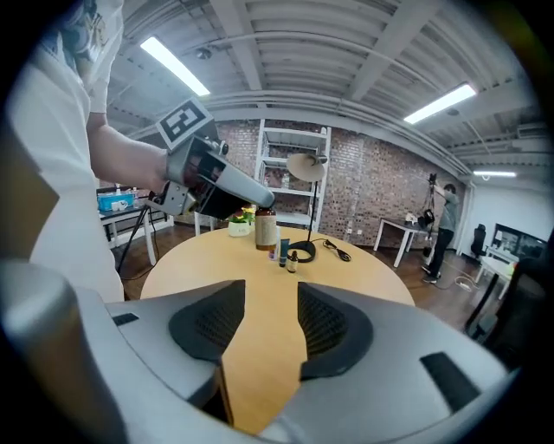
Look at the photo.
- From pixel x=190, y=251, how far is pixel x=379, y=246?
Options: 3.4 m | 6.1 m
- 3.4 m
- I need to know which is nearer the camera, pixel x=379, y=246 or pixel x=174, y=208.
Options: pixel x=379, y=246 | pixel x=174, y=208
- pixel x=174, y=208
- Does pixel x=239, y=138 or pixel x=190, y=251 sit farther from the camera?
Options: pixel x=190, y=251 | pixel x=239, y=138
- pixel x=239, y=138
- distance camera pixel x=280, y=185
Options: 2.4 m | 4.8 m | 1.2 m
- 2.4 m
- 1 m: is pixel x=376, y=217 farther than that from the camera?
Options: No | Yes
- Yes
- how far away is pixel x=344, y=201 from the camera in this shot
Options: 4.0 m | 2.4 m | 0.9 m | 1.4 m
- 2.4 m
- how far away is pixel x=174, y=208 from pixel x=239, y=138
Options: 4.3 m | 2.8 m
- 2.8 m
